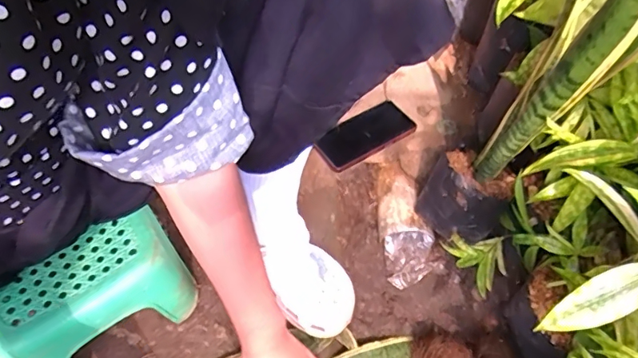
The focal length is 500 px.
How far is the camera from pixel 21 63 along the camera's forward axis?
0.250 meters

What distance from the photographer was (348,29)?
416mm

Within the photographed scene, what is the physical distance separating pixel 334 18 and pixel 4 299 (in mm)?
470

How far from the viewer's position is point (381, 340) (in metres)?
0.695

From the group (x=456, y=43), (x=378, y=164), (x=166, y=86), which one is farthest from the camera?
(x=456, y=43)

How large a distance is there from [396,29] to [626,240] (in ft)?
1.247

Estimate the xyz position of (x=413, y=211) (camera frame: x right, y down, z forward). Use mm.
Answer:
(144, 49, 753)

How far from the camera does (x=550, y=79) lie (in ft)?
1.745

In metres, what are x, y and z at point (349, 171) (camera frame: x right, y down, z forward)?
(0.050, -0.012, 0.811)

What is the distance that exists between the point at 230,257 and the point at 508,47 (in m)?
0.555

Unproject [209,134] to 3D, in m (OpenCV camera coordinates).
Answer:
(-0.082, -0.033, 0.373)

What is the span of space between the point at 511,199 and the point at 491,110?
0.527ft

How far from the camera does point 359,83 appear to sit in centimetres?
48.7

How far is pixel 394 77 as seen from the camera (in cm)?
90.3

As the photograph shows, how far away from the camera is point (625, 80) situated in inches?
21.25

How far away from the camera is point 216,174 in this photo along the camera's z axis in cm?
41.7

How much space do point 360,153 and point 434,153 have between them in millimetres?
117

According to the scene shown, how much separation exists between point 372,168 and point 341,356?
29.8cm

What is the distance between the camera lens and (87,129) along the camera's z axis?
0.381 m

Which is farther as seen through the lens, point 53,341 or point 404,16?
point 53,341

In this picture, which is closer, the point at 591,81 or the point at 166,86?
the point at 166,86

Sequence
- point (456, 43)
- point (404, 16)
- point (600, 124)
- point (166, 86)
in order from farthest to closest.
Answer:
point (456, 43), point (600, 124), point (404, 16), point (166, 86)

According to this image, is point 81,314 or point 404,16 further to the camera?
point 81,314
